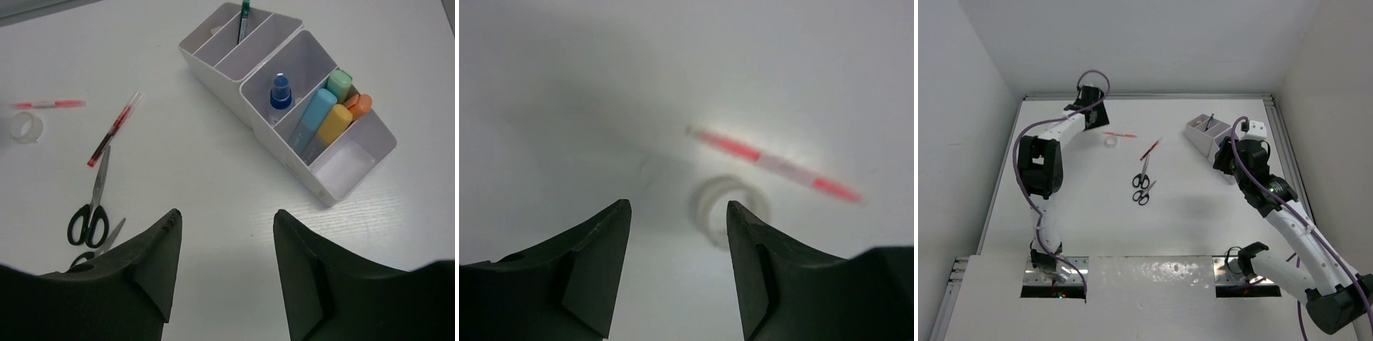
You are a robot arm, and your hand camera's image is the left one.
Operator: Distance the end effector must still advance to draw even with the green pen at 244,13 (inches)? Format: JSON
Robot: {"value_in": 11.3}
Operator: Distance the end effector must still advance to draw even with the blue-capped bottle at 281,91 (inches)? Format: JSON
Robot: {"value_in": 6.2}
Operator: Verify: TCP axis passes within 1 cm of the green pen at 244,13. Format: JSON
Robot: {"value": false}
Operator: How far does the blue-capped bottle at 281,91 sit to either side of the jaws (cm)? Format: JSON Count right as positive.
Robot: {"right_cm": 5.2}
